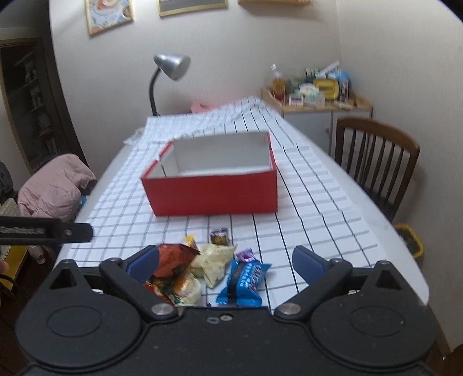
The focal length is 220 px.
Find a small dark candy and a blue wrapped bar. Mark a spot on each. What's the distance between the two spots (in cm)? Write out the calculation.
Small dark candy: pixel (219, 235), depth ≈ 38.5 cm
Blue wrapped bar: pixel (246, 280), depth ≈ 29.5 cm
Offset in the image plane ≈ 6.7 cm
Depth offset = 38.5 - 29.5 = 9.0 cm
Total distance = √(offset in the image plane² + depth offset²) = √(6.7² + 9.0²) = 11.2 cm
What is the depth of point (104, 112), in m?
1.151
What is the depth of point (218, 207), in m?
0.465
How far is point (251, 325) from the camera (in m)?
0.051
